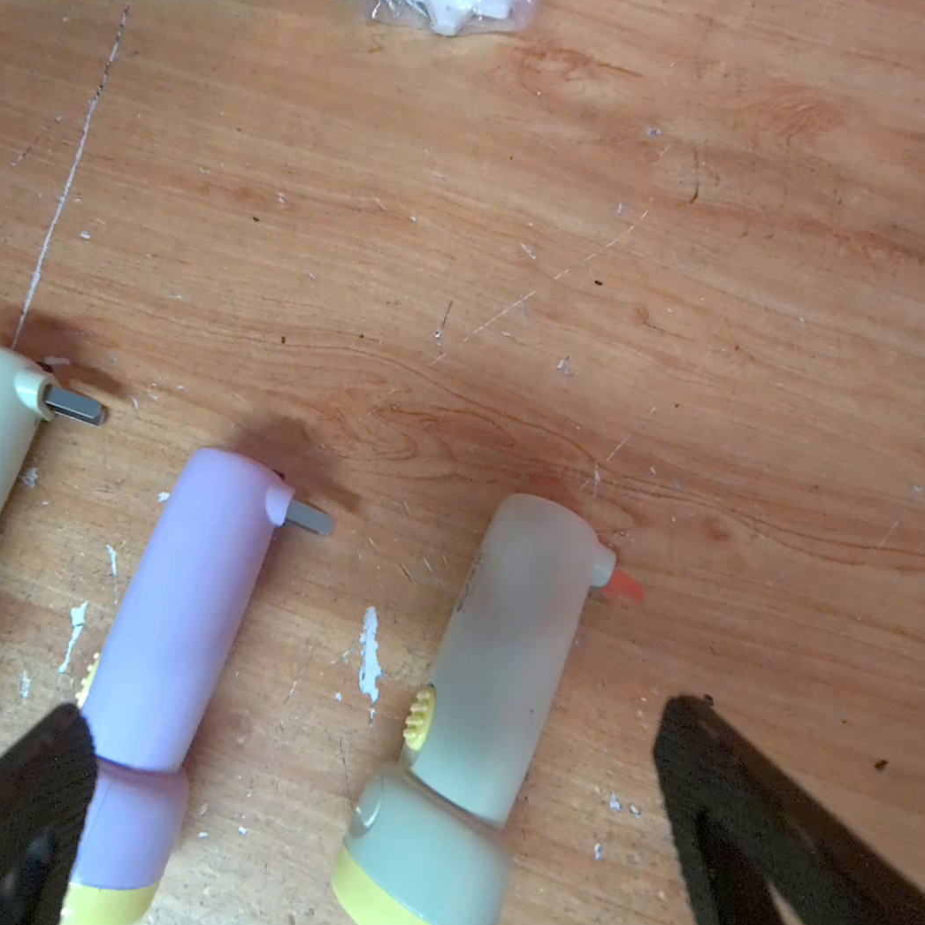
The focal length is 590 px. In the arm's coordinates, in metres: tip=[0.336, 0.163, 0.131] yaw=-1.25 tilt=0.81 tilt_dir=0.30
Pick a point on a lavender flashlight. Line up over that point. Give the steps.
Lavender flashlight: pixel (232, 501)
Spot straight below the gripper: (370, 674)
Error right in the image ≈ -0.045 m
Error up in the image ≈ 0.050 m
Image right, in the arm's axes = (cos(yaw), sin(yaw)) = (cos(-1.25), sin(-1.25)) = (0.315, -0.949)
Image up, in the arm's axes = (-sin(yaw), cos(yaw)) = (0.949, 0.315)
Move = error right · image right + error up · image up = -0.045 · (0.315, -0.949) + 0.050 · (0.949, 0.315) = (0.033, 0.058) m
Goal = tip + move = (0.336, 0.163) + (0.033, 0.058) = (0.369, 0.221) m
Length of the move = √(0.033² + 0.058²) = 0.067 m
Lined up already (within 0.02 m)? 0.067 ≥ 0.02, so no
